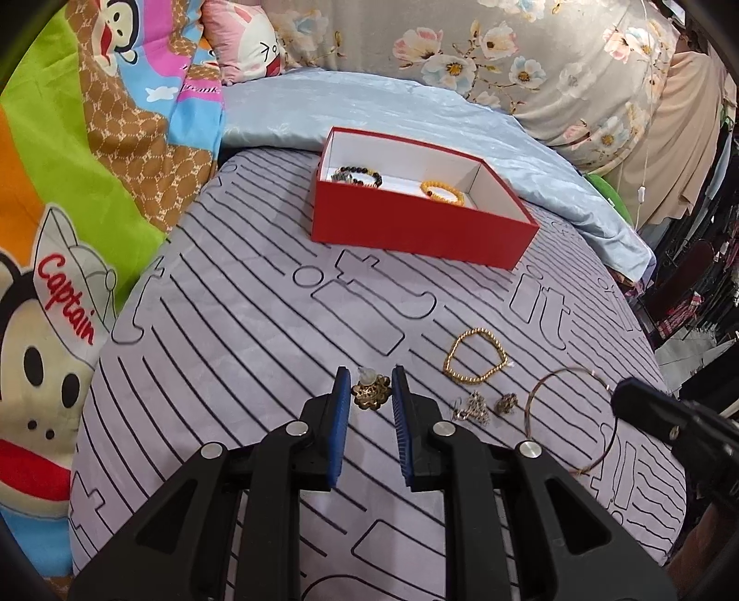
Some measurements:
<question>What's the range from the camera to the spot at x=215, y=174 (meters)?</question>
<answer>The depth is 0.351m.</answer>
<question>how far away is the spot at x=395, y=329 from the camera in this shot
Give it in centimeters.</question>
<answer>21.7cm or so.</answer>
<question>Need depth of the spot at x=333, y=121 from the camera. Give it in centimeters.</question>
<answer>Looks like 41.9cm.</answer>
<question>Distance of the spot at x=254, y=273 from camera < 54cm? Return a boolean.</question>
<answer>True</answer>
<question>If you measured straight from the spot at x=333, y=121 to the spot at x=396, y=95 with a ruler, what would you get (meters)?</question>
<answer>roughly 0.522m</answer>
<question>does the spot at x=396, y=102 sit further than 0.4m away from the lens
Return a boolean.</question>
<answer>True</answer>
